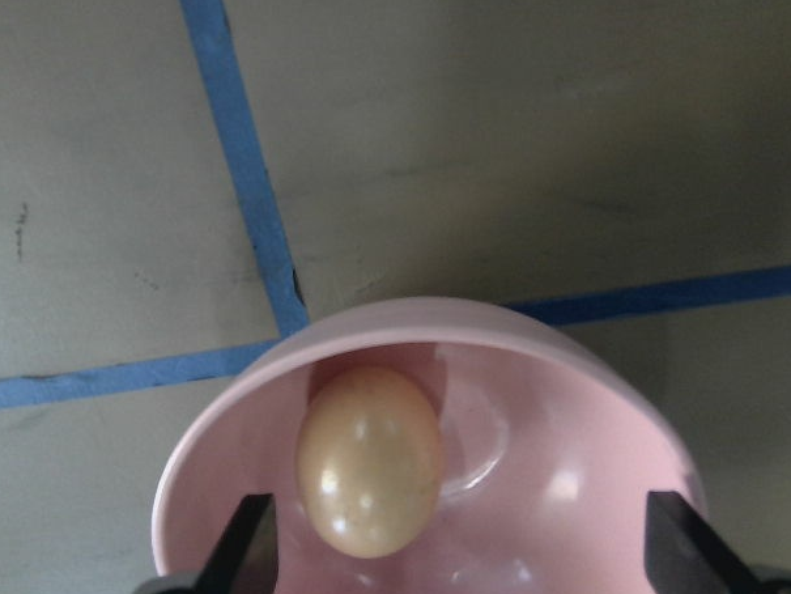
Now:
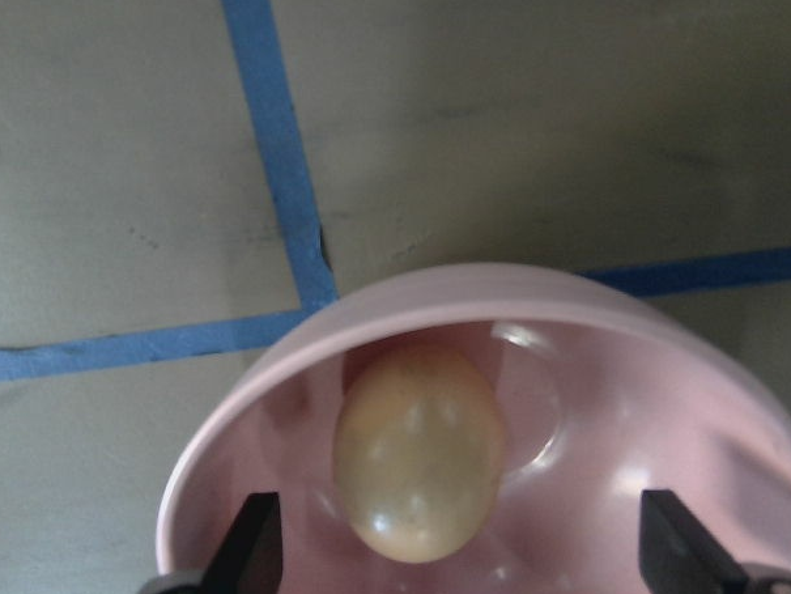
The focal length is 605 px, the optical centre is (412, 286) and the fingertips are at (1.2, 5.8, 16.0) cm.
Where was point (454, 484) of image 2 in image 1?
[398, 486]
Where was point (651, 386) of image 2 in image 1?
[571, 403]
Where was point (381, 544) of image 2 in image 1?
[337, 541]
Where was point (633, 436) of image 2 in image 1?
[564, 449]
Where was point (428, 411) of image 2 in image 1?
[374, 422]
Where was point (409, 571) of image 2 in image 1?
[367, 565]
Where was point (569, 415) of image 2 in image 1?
[510, 430]
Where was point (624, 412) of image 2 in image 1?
[555, 428]
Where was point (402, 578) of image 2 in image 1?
[362, 573]
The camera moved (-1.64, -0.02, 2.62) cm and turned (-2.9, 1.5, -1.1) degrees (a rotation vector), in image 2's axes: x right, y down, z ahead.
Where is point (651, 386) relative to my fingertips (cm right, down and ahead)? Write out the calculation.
Match in image 1: (571, 403)
Lens distortion: small
Corrected for the turn = (571, 403) rotated by (2.9, -1.5, 1.1) degrees = (551, 374)
Shift in x = 551 - 651 = -100 px
Pixels from centre = 551 - 412 = 139 px
Depth = (focal length * move right - pixels from centre * move ahead) / shift = (605 * (-1.64) - 139 * 2.62) / (-100) = (-992.2 - 364.18) / (-100) = -1356.38 / (-100) = 13.6 cm
Right of the camera = (x - centre x) * depth / focal length = (651 - 412) * 13.6 / 605 = 5.4 cm
Down from the camera = (y - centre y) * depth / focal length = (386 - 286) * 13.6 / 605 = 2.2 cm
Offset = (right, down, depth) - fingertips = (5.4, 2.2, 13.6) - (1.2, 5.8, 16.0) = (4.2, -3.6, -2.4) cm
Is that point where the fingertips would close? no
